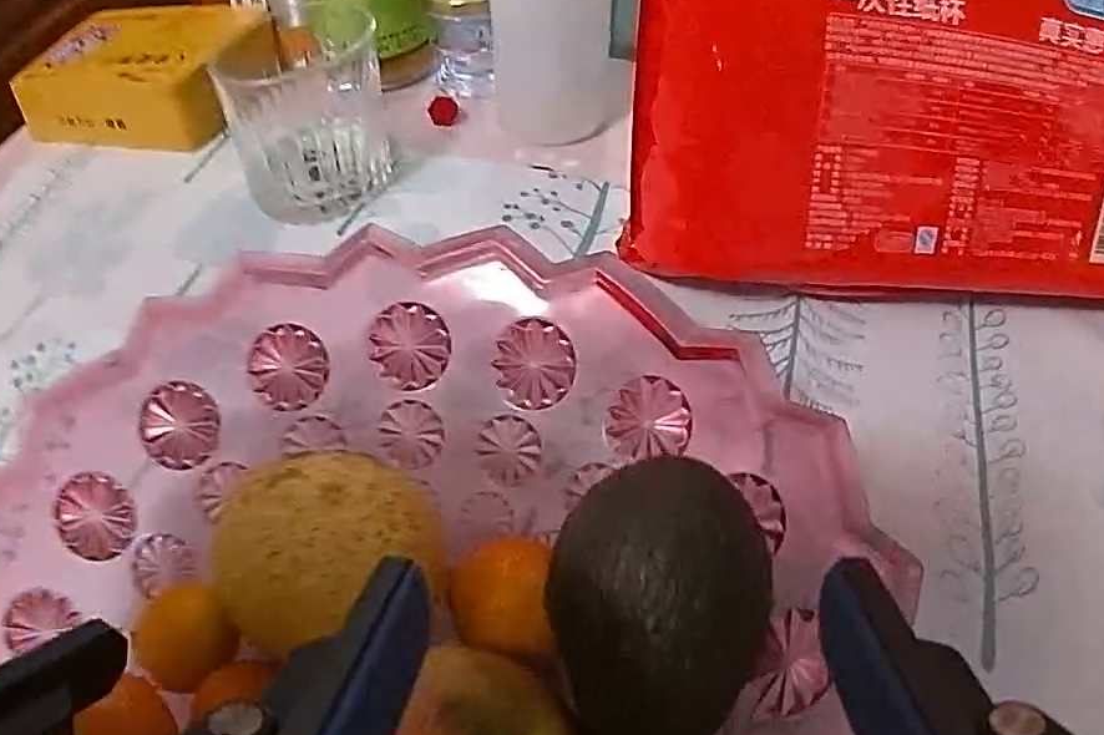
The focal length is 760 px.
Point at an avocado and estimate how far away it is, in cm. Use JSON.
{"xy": [658, 589], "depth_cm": 16.5}
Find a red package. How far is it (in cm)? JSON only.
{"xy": [872, 106], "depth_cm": 26.3}
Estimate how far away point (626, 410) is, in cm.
23.8
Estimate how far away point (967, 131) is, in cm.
26.7
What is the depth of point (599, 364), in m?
0.24
